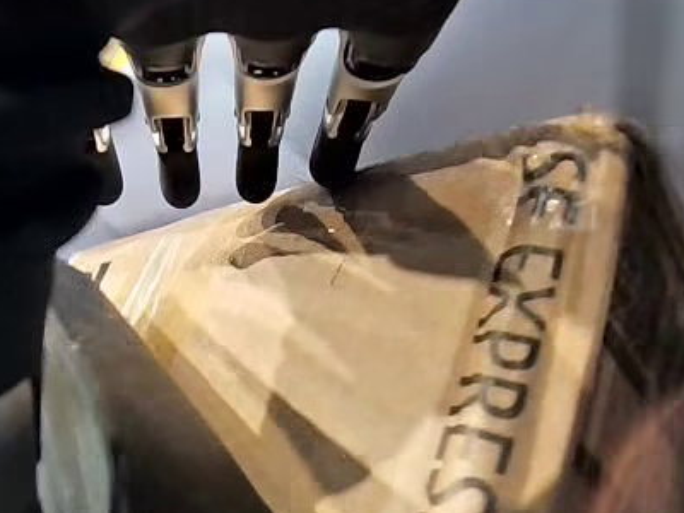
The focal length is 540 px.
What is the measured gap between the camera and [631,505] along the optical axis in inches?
3.92

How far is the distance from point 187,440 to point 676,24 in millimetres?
256

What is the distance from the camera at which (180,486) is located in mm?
83

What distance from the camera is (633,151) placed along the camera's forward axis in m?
0.11

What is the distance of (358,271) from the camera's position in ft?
0.43

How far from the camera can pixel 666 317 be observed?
0.12m

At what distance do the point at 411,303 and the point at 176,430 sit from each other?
5.4cm

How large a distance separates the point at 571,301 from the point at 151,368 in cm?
8.2

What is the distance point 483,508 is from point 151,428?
0.06m

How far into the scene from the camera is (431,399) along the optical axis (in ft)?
0.33

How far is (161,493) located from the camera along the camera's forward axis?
0.257 ft

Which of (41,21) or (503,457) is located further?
(503,457)

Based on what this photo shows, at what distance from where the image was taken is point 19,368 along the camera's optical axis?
0.197ft

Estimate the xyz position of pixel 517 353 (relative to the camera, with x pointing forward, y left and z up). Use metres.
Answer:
(0.100, -0.029, -0.017)

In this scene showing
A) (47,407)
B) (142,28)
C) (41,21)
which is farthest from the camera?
(47,407)

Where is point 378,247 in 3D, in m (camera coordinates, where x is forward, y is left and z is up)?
(0.132, -0.008, 0.002)

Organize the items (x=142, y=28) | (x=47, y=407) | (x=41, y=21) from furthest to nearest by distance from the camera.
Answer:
(x=47, y=407) > (x=142, y=28) > (x=41, y=21)

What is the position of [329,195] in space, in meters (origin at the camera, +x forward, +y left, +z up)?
(0.154, 0.004, 0.017)

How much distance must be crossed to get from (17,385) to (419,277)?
0.08 meters

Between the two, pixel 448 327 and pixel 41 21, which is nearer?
pixel 41 21

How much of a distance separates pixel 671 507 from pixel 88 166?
0.12 m

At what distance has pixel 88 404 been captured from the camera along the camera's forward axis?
0.09 metres

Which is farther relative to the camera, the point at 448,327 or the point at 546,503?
the point at 448,327
